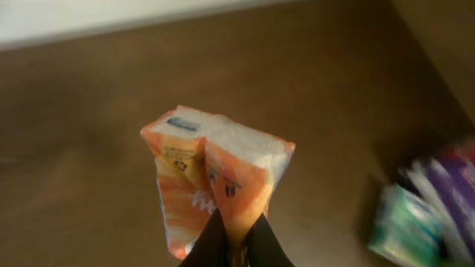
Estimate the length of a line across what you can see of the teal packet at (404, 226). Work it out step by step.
Actual size: about 8.1 cm
Edge pixels: (373, 219), (442, 235)
Size in pixels = sqrt((442 - 373)^2 + (235 - 219)^2) = 71 px
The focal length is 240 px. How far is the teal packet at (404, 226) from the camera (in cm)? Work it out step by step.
Distance from the camera = focal length * actual size / size in pixels = 240 * 8.1 / 71 = 27.4 cm
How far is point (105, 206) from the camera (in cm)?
20.4
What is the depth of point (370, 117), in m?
0.324
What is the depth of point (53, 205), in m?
0.194
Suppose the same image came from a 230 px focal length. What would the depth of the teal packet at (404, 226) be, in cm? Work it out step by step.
Distance from the camera = focal length * actual size / size in pixels = 230 * 8.1 / 71 = 26.2 cm
